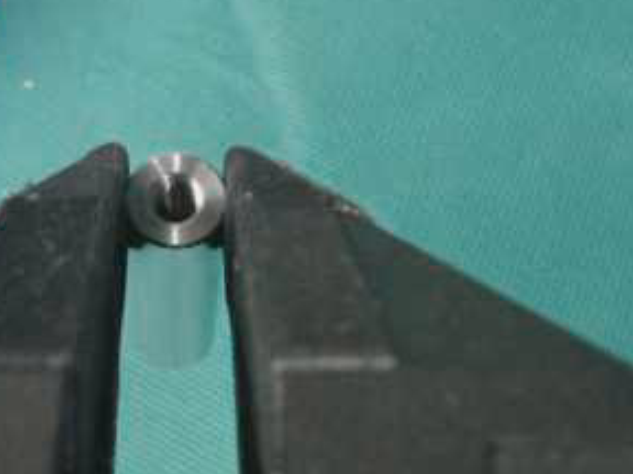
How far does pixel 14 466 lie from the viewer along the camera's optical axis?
0.283 ft

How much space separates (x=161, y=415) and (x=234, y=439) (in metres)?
0.014

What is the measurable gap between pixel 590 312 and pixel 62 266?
0.607 ft

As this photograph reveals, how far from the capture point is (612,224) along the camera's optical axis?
0.292 metres

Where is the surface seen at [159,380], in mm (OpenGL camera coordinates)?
(-30, -27, -273)

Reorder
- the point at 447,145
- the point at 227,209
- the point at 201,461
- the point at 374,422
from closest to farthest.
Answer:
the point at 374,422, the point at 227,209, the point at 201,461, the point at 447,145

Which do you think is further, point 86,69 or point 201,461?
point 86,69

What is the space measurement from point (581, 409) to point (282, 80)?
0.214 meters

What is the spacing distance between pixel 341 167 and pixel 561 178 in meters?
0.044

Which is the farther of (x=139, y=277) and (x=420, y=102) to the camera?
(x=420, y=102)

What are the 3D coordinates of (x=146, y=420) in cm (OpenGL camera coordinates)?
(-3.2, -3.5, -27.0)

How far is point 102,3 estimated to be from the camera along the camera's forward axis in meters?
0.306

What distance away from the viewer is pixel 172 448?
0.268 meters

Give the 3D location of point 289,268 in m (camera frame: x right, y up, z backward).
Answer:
(-0.002, -0.003, -0.116)

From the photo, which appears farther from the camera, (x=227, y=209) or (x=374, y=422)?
(x=227, y=209)

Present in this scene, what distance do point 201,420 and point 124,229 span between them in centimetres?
13.6

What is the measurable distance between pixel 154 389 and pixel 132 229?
13.5 cm

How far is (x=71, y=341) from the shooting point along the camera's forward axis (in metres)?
0.104

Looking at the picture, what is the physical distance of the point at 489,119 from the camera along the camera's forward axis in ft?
0.986

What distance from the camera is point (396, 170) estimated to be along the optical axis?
0.965ft

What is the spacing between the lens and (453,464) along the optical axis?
3.38 inches

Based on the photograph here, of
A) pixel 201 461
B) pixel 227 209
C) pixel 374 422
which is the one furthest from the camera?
pixel 201 461

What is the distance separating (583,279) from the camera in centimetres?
28.7
